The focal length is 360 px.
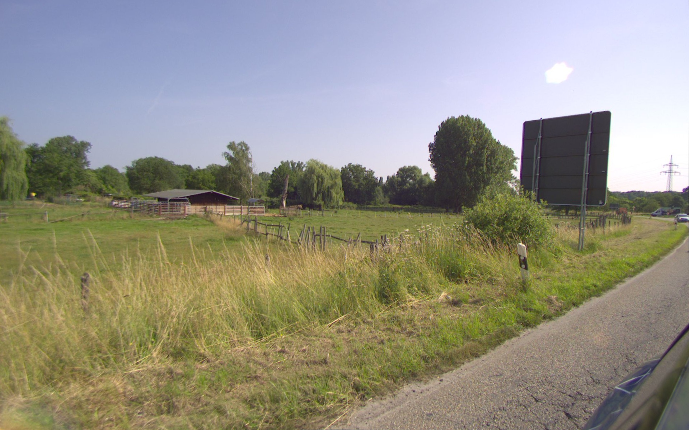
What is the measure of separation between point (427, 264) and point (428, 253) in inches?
18.7

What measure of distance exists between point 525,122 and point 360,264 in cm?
1217

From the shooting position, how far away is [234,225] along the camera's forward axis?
115ft

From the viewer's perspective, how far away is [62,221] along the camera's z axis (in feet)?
127

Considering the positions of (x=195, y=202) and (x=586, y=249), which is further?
(x=195, y=202)

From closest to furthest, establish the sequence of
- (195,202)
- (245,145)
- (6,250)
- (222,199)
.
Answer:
(6,250) < (195,202) < (222,199) < (245,145)

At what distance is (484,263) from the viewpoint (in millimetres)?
8509

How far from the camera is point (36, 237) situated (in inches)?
973

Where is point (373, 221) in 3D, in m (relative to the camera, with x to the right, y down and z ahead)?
(5.65, 1.76, 59.26)

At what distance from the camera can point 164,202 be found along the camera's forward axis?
1977 inches

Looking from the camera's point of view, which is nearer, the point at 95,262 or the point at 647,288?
the point at 647,288

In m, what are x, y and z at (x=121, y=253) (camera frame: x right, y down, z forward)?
(-10.50, 1.99, 17.16)

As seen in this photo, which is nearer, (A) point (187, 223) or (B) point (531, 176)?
(B) point (531, 176)

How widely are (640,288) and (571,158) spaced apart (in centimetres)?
820

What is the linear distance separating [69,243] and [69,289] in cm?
1345

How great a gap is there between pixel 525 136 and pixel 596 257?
580 cm

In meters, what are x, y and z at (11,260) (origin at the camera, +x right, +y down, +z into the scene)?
(-13.54, 1.96, 14.68)

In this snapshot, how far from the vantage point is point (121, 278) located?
1117cm

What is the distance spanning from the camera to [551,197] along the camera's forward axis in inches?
573

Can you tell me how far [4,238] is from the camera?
77.9 ft

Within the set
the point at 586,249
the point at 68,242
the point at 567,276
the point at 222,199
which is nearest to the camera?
the point at 567,276

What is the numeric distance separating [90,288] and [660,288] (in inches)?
574

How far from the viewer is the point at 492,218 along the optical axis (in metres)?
11.0
